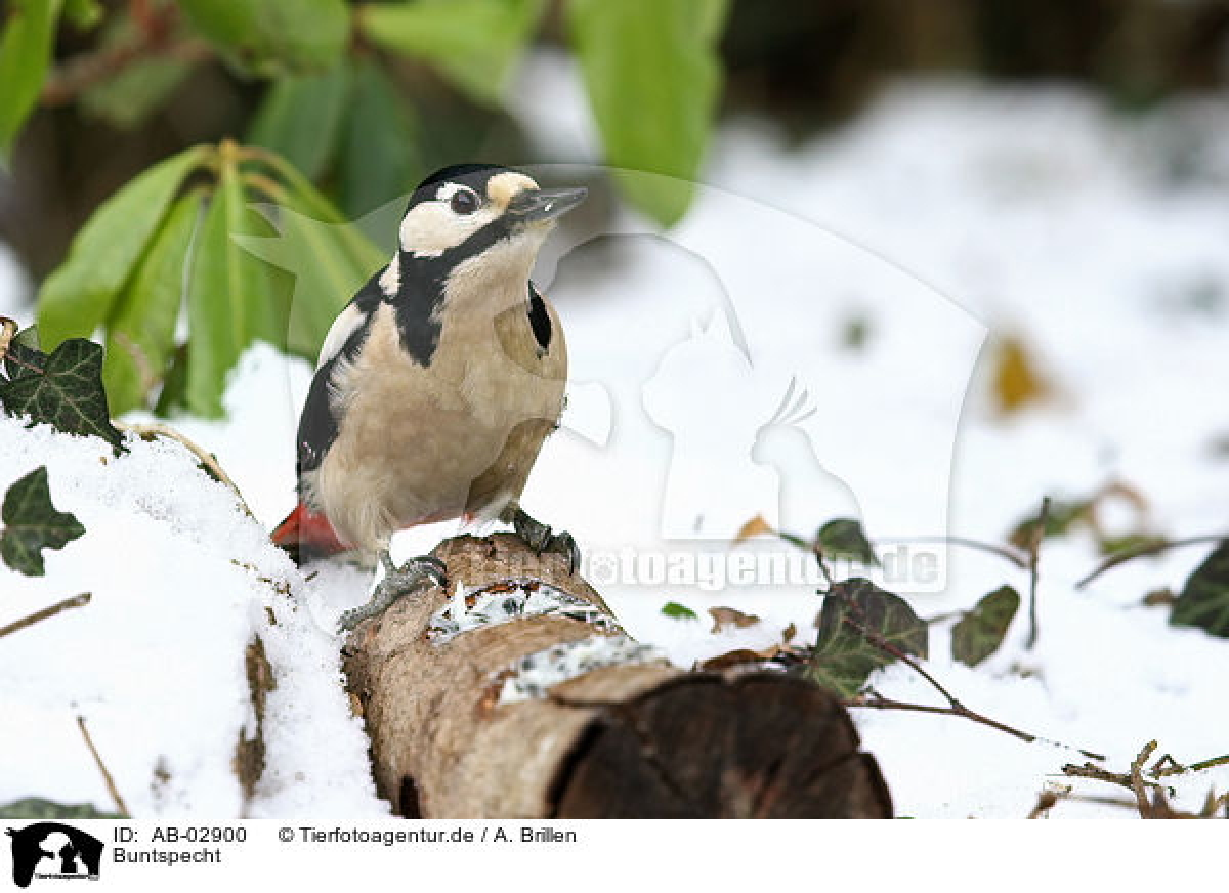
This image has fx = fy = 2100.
Input: Jaw opening for the green leaf located at 226,293?
Output: 34 mm, roughly.
Input: Find the true width of the great spotted woodpecker.
Output: I'd say 80 mm.
Input: How much distance separates the camera from the thin twig located at 939,689?
Output: 696 mm.
